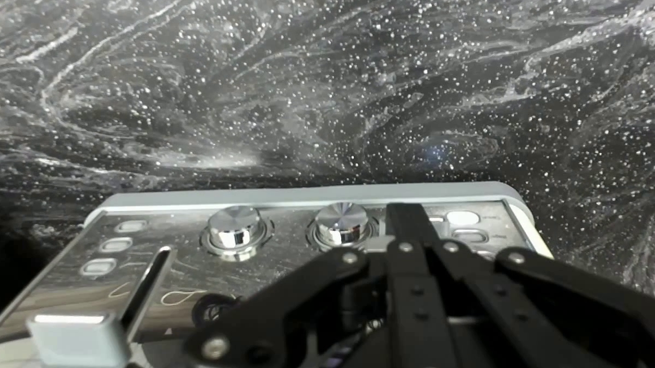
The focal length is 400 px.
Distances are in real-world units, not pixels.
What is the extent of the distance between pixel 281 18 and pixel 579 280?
0.181 m

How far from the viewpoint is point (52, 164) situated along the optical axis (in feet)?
0.862

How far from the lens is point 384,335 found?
0.090 metres

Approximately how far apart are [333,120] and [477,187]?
3.64 inches

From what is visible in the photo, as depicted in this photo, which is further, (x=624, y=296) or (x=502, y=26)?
(x=502, y=26)

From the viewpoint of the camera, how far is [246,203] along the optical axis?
0.774 feet

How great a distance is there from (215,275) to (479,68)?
0.176 meters

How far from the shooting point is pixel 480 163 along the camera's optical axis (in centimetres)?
24.5

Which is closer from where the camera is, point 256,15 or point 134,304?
point 134,304

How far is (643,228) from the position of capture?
259 millimetres

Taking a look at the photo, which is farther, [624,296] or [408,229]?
[408,229]

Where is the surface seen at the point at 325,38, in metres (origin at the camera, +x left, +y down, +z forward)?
(0.001, -0.079, 0.216)

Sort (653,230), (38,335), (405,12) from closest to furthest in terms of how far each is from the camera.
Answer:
(38,335) < (405,12) < (653,230)

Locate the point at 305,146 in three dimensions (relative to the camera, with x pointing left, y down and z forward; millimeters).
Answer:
(13, -23, 246)

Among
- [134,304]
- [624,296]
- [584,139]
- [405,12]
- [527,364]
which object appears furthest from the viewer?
[584,139]

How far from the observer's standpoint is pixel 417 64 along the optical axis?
22.0 cm

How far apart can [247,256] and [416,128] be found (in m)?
0.122

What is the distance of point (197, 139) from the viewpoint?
248 mm

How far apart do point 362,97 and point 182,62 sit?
104 millimetres

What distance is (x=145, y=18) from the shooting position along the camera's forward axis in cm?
21.7

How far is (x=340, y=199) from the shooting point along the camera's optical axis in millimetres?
232

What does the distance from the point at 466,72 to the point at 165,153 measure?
187 mm
